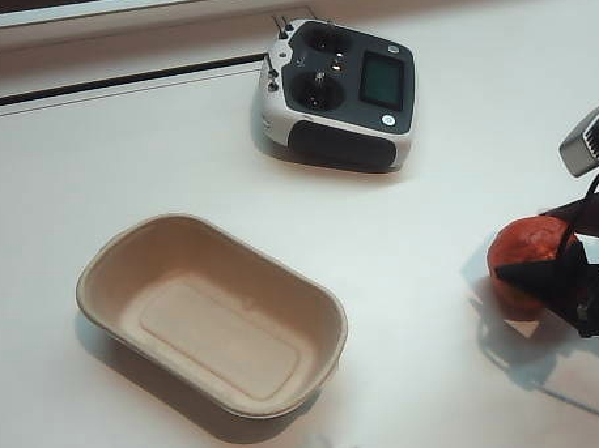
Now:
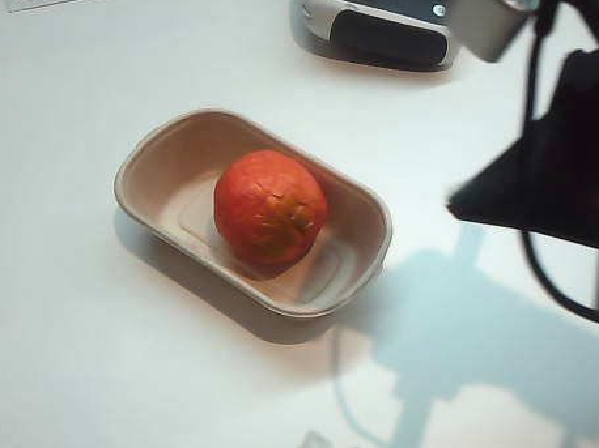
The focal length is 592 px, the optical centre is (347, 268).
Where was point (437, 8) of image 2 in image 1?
[385, 118]
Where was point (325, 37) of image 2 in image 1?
[283, 143]
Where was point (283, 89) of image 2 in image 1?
[243, 191]
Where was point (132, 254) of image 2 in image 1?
[94, 357]
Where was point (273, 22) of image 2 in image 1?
[235, 129]
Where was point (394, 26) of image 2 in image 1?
[347, 134]
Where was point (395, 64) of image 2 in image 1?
[349, 166]
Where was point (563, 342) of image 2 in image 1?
[515, 432]
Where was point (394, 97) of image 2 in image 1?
[349, 197]
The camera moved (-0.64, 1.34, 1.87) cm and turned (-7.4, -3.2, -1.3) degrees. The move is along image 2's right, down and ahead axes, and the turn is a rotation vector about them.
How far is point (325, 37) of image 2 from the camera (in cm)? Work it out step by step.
Match in image 1: (283, 143)
Lens distortion: small
With the camera's turn undone = (283, 143) rotated by (7.4, 3.2, 1.3) degrees = (318, 60)
Shift in y = 60 − 37 = 23 px
Pixels from centre = 60 − 268 = -208 px
Depth = (focal length × move down − pixels from centre × move ahead) ÷ shift = (592 × 1.34 − (-208) × 1.87) ÷ 23 = (793.28 − (-388.96)) ÷ 23 = 1182.24 ÷ 23 = 51.4 cm
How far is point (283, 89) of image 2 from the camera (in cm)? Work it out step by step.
Match in image 1: (243, 191)
Lens distortion: small
With the camera's turn undone = (243, 191) rotated by (7.4, 3.2, 1.3) degrees = (277, 110)
Shift in y = 110 − 89 = 21 px
Pixels from centre = 110 − 268 = -158 px
Depth = (focal length × move down − pixels from centre × move ahead) ÷ shift = (592 × 1.34 − (-158) × 1.87) ÷ 21 = (793.28 − (-295.46)) ÷ 21 = 1088.74 ÷ 21 = 51.8 cm
